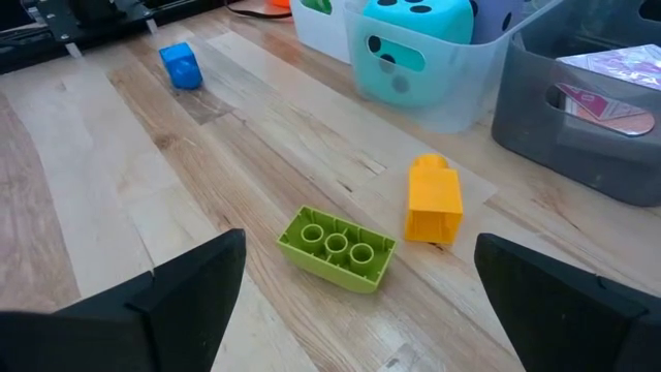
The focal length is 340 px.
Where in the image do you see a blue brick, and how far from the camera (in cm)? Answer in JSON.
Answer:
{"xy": [180, 65], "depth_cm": 35.2}

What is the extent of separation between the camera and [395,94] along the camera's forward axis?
0.30 m

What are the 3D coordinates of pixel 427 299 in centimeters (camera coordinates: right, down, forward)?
(5.4, 6.3, 19.2)

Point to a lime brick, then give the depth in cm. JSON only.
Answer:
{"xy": [336, 248], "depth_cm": 20.1}

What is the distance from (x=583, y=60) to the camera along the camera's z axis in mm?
277

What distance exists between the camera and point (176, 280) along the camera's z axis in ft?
0.23

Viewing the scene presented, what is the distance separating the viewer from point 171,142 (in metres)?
0.31

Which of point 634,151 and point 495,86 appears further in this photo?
point 495,86

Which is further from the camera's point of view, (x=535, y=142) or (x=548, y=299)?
(x=535, y=142)

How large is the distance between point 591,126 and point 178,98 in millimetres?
367

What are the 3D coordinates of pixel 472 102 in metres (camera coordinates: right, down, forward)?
(0.112, -0.068, 0.267)

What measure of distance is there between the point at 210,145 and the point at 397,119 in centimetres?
17.1

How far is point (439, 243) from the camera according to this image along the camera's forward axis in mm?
216

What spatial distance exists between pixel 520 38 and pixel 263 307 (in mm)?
240

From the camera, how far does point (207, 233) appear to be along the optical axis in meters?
0.23

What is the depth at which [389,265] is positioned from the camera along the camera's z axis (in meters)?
0.21

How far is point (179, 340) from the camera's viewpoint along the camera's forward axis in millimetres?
70

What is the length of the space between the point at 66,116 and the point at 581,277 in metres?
0.44

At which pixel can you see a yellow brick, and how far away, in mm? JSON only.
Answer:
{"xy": [432, 199], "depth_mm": 202}

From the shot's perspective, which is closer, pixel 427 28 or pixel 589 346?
pixel 589 346
